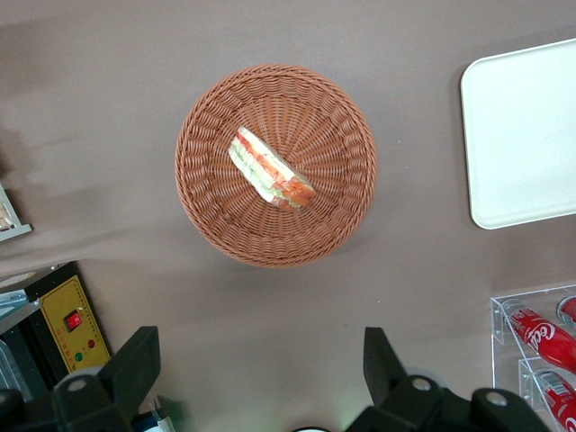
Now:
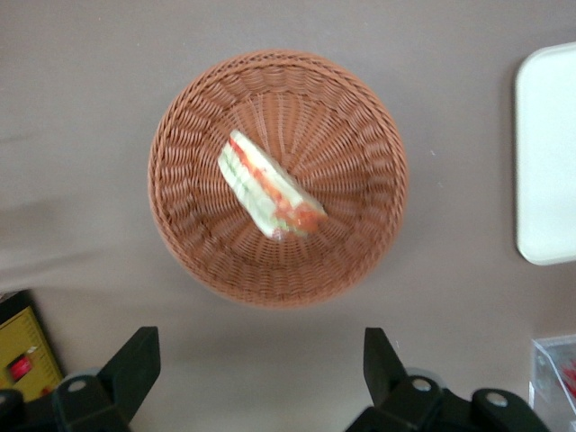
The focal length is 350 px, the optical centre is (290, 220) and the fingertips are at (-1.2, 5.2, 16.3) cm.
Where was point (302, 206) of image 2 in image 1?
[294, 179]
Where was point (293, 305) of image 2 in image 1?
[290, 263]
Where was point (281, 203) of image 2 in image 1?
[278, 177]
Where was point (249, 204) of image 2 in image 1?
[254, 180]
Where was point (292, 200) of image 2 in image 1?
[286, 175]
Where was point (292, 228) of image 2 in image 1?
[287, 197]
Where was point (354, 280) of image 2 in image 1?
[337, 242]
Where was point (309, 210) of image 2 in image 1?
[300, 183]
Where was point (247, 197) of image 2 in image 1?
[253, 175]
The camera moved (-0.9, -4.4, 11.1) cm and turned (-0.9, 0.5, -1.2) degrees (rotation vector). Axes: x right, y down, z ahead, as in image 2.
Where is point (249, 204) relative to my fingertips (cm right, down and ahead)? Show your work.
Same point in image 1: (254, 180)
Lens distortion: small
With the camera's turn undone = (254, 180) rotated by (0.9, -0.5, 1.2) degrees = (252, 174)
Parallax in y = 174 - 204 = -30 px
Pixels from centre = 174 - 220 = -46 px
Depth = (focal length * move down - pixels from centre * move ahead) / parallax = (350 * (-4.4) - (-46) * 11.1) / (-30) = (-1540 - (-510.6)) / (-30) = -1029.4 / (-30) = 34.3 cm
Right of the camera = (x - centre x) * depth / focal length = (249 - 290) * 34.3 / 350 = -4.0 cm
Down from the camera = (y - centre y) * depth / focal length = (204 - 220) * 34.3 / 350 = -1.6 cm
From the fingertips = (right, down, depth) - fingertips = (-4.0, -1.6, 34.3) - (-1.2, 5.2, 16.3) = (-2.8, -6.8, 18.0) cm
Would the fingertips close on that exact spot? no
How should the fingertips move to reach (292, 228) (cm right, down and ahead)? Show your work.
Same point in image 1: (287, 197)
Lens distortion: small
With the camera's turn undone = (287, 197) rotated by (0.9, -0.5, 1.2) degrees = (284, 191)
Parallax in y = 191 - 228 = -37 px
Pixels from centre = 191 - 220 = -29 px
Depth = (focal length * move down - pixels from centre * move ahead) / parallax = (350 * (-4.4) - (-29) * 11.1) / (-37) = (-1540 - (-321.9)) / (-37) = -1218.1 / (-37) = 32.9 cm
Right of the camera = (x - centre x) * depth / focal length = (292 - 290) * 32.9 / 350 = 0.2 cm
Down from the camera = (y - centre y) * depth / focal length = (228 - 220) * 32.9 / 350 = 0.8 cm
From the fingertips = (right, down, depth) - fingertips = (0.2, 0.8, 32.9) - (-1.2, 5.2, 16.3) = (1.4, -4.4, 16.6) cm
Would the fingertips close on that exact spot? no
